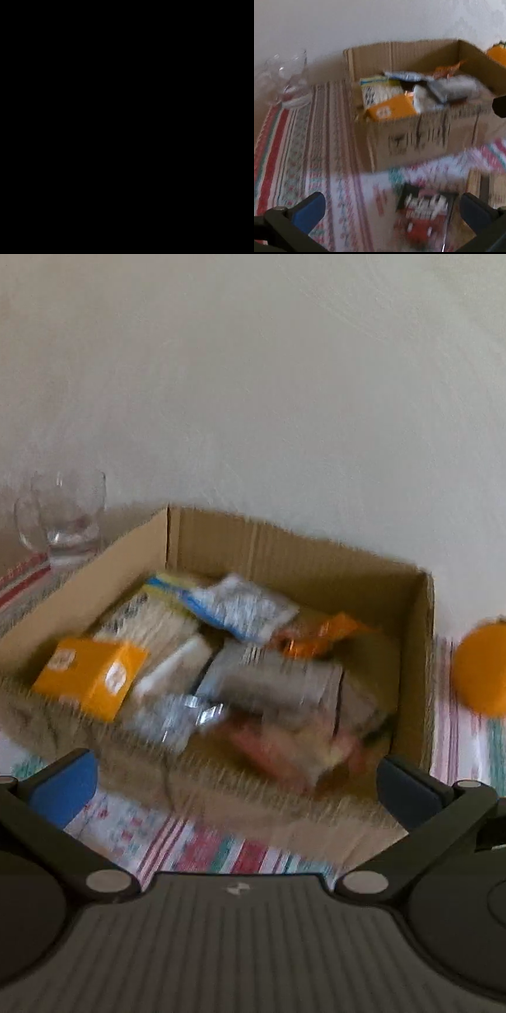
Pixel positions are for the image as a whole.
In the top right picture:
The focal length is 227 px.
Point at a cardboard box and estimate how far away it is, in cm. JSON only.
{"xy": [419, 138], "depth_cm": 24.0}
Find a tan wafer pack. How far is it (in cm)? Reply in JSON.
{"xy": [501, 190], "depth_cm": 20.5}
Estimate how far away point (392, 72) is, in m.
0.444
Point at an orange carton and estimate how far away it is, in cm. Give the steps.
Location: (392, 110)
Edge pixels: (367, 113), (412, 103)
Span in the image = sqrt((412 - 367)**2 + (113 - 103)**2) = 46 px
True span ~ 5.6 cm
Depth = focal length * true span / span in the image = 227 * 5.6 / 46 = 27.6 cm
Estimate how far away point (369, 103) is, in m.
0.327
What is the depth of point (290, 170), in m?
0.270
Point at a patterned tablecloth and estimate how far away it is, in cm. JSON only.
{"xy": [305, 144], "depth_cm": 30.9}
